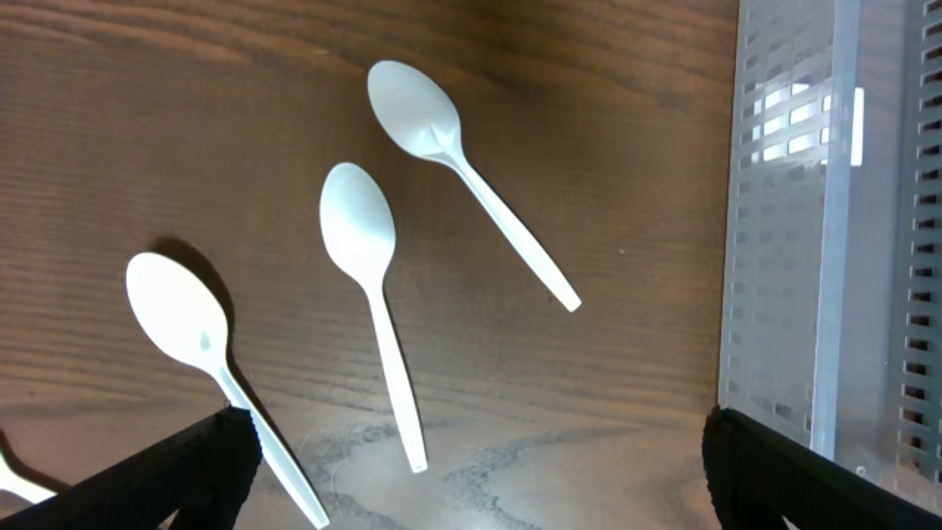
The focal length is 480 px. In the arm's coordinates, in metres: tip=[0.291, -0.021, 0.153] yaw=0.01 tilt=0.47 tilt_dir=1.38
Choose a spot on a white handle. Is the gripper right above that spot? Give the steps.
White handle: at (390, 355)
Going straight down, the gripper lands at: (442, 331)
Gap right in the image ≈ -0.027 m
Gap up in the image ≈ -0.013 m
Image right, in the arm's axes = (cos(yaw), sin(yaw)) = (cos(0.01), sin(0.01)) = (1.000, 0.010)
Image up, in the arm's axes = (-sin(yaw), cos(yaw)) = (-0.010, 1.000)
Move = gap right × image right + gap up × image up = -0.027 × (1.000, 0.010) + (-0.013) × (-0.010, 1.000) = (-0.027, -0.013) m
Goal = tip + move = (0.291, -0.021) + (-0.027, -0.013) = (0.264, -0.034) m
Distance to move = √((-0.027)² + (-0.013)²) = 0.030 m
Lined up (within 0.02 m)? 0.030 ≥ 0.02, so no
